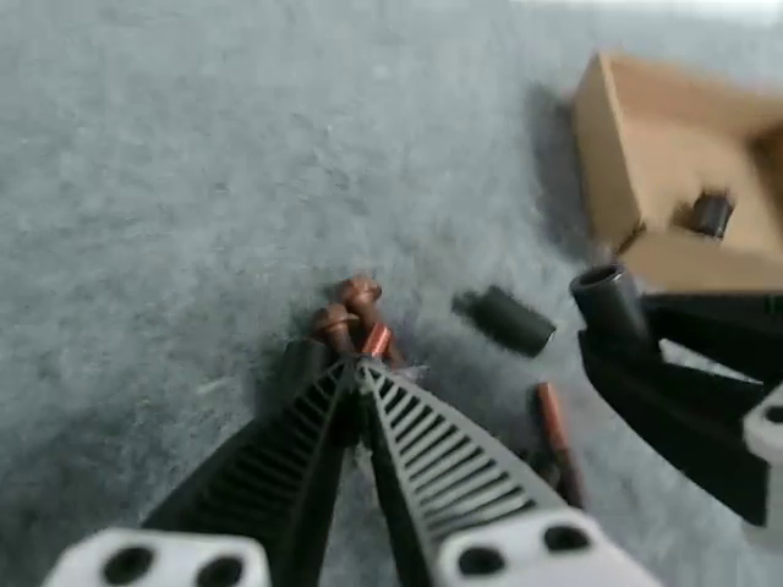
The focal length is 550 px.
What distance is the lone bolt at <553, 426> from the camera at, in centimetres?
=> Approximately 21.3 cm.
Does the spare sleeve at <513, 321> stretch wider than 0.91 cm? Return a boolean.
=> True
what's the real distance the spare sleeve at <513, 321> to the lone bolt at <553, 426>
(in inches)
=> Approximately 1.7 in.
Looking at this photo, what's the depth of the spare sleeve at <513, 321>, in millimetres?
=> Approximately 229 mm.
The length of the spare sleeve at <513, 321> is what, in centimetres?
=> Approximately 3.8 cm.
